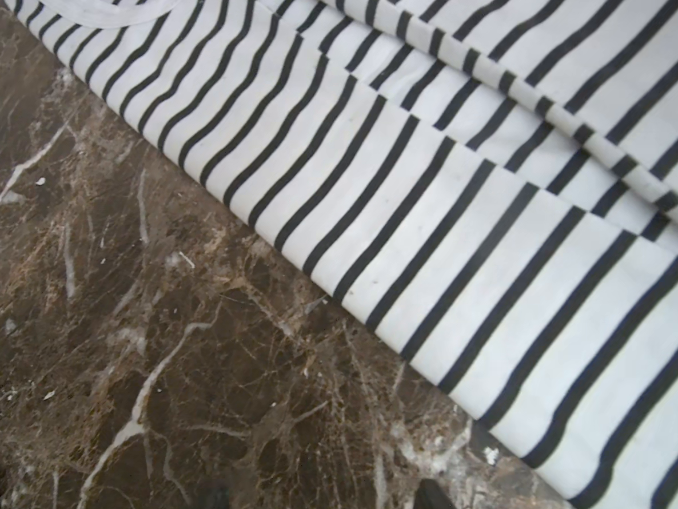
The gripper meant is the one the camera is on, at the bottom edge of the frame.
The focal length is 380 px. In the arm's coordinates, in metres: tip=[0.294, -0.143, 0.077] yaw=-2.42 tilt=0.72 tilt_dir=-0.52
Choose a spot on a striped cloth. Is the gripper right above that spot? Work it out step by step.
Striped cloth: at (544, 142)
Spot straight below the gripper: (366, 445)
Gap right in the picture ≈ 0.078 m
Gap up in the picture ≈ 0.116 m
Picture right, in the arm's axes = (cos(yaw), sin(yaw)) = (cos(-2.42), sin(-2.42)) = (-0.751, -0.661)
Picture up, in the arm's axes = (-sin(yaw), cos(yaw)) = (0.661, -0.751)
Move = gap right * picture right + gap up * picture up = 0.078 * (-0.751, -0.661) + 0.116 * (0.661, -0.751) = (0.018, -0.139) m
Target = tip + move = (0.294, -0.143) + (0.018, -0.139) = (0.312, -0.282) m
Length of the move = sqrt(0.018^2 + (-0.139)^2) = 0.140 m
Lined up (within 0.02 m)? 0.140 >= 0.02, so no
